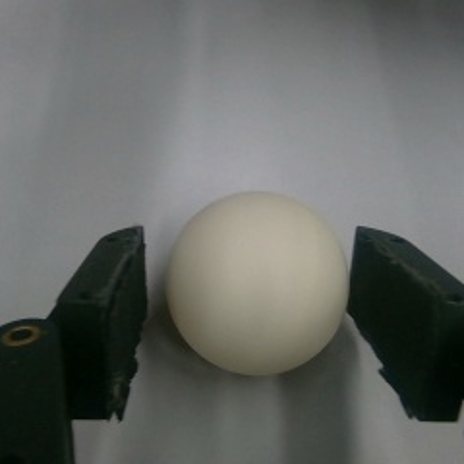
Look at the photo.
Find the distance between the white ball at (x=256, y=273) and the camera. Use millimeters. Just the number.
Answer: 79
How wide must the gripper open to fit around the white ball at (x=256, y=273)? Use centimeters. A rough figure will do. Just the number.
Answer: 3
